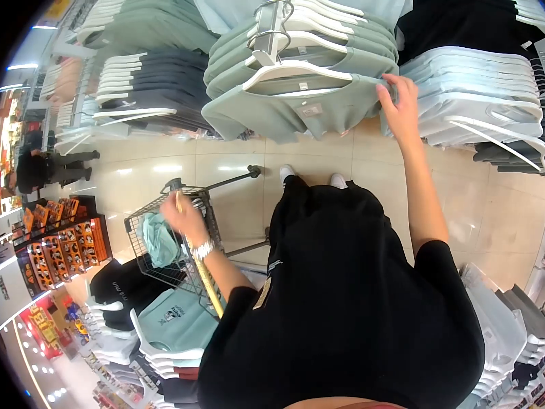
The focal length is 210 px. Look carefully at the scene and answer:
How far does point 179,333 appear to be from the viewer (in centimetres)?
78.0

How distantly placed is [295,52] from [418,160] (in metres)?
0.320

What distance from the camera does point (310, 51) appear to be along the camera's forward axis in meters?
0.350

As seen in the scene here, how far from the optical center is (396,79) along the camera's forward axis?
0.906 ft

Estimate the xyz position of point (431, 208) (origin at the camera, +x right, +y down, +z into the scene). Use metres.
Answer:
(0.288, 0.004, 0.302)

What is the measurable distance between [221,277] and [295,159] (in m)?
1.099

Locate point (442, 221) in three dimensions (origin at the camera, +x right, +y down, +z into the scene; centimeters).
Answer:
(31.9, 2.9, 30.0)

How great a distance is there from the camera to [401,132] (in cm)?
30.5

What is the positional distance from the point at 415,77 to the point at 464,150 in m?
1.141

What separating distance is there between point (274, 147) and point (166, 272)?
106.8 cm

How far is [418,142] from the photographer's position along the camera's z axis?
0.984ft

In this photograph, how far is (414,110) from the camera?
0.935 ft

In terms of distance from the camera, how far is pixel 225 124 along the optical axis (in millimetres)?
556

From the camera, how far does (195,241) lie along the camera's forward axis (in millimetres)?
462

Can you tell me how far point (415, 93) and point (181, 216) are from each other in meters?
0.546

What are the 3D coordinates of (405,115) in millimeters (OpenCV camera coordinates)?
(225, -160, 290)

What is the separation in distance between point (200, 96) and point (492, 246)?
238.2 centimetres

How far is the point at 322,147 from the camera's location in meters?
1.334
